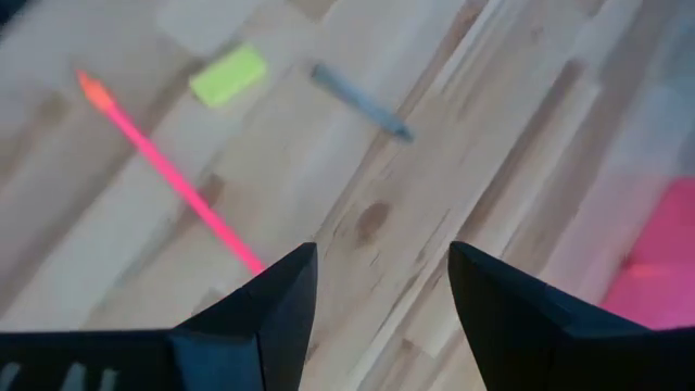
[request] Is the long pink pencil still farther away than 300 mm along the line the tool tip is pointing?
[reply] no
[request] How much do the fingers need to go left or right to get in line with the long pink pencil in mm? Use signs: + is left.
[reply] 168
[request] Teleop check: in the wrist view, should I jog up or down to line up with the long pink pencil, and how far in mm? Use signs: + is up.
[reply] 38
